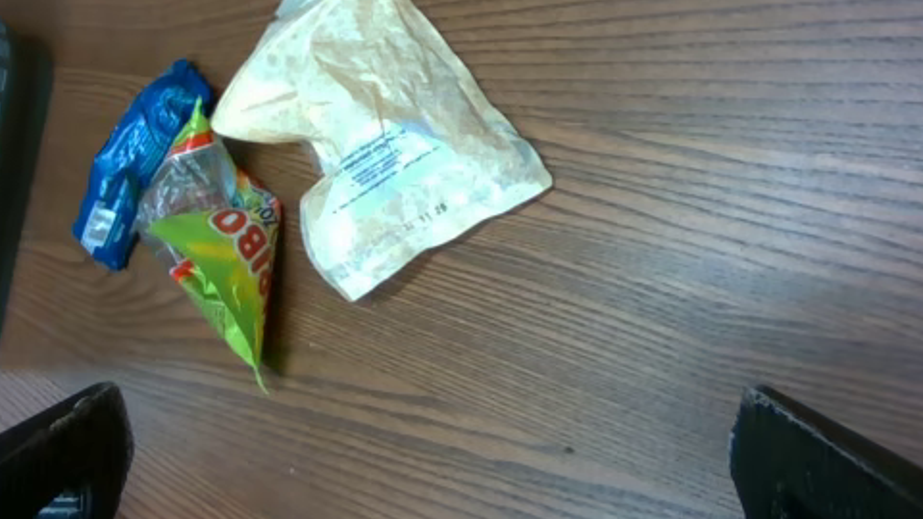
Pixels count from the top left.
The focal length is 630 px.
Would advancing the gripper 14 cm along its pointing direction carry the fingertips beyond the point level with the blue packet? no
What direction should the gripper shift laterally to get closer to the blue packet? left
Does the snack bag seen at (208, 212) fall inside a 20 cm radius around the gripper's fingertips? no
